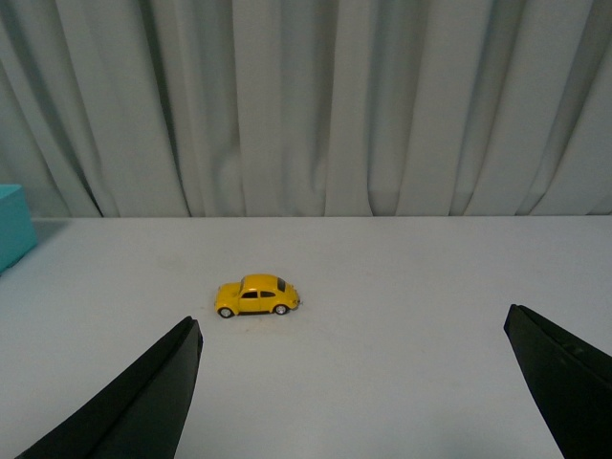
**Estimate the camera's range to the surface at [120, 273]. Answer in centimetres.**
56.6 cm.

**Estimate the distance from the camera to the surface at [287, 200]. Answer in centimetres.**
65.2 cm.

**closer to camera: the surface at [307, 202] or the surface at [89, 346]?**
The surface at [89, 346].

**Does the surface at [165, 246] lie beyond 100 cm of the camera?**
No.

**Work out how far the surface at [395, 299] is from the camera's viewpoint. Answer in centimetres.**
50.2 cm.

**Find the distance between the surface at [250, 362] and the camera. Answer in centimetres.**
41.2 cm.

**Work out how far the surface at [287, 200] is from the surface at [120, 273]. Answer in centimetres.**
28.4 cm.

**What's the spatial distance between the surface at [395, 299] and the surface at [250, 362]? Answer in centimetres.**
20.7 cm.

